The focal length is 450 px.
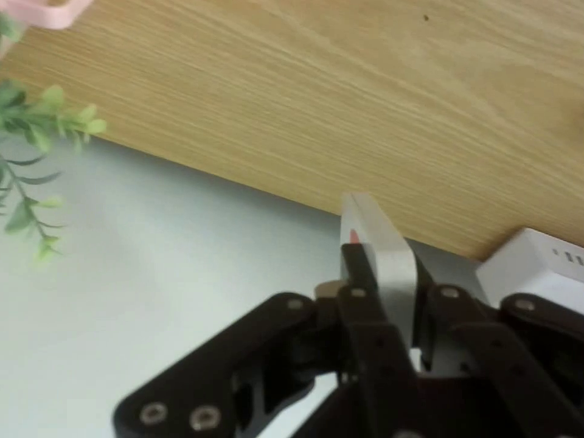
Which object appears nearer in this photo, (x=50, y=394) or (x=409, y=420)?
(x=409, y=420)

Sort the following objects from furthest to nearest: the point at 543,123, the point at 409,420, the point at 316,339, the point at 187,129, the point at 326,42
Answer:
the point at 187,129 → the point at 543,123 → the point at 326,42 → the point at 316,339 → the point at 409,420

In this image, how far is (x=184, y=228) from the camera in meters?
0.506

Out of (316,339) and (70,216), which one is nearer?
(316,339)

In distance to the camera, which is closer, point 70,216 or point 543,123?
point 543,123

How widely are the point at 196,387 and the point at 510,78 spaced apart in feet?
1.083

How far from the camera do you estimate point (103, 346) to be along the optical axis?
47.0 centimetres

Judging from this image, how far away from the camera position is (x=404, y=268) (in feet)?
0.461

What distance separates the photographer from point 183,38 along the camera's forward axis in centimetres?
33.4

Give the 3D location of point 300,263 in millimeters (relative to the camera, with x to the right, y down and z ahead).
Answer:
(10, 52, 523)

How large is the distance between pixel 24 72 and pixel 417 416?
0.413 metres

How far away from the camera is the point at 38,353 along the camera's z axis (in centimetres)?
45.4

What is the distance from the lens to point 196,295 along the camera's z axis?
1.645 ft

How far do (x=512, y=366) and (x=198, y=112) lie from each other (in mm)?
342

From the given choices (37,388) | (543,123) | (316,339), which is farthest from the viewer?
(37,388)

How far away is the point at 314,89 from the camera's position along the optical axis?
1.158 ft

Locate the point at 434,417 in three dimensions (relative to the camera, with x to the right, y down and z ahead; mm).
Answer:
(24, 34, 76)

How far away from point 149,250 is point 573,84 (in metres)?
0.425

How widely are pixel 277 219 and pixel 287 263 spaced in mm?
59

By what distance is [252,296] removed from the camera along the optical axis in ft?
1.690

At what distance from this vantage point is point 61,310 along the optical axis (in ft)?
1.536

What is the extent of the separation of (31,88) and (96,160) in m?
0.108

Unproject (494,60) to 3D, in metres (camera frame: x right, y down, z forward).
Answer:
(0.146, -0.114, 0.320)
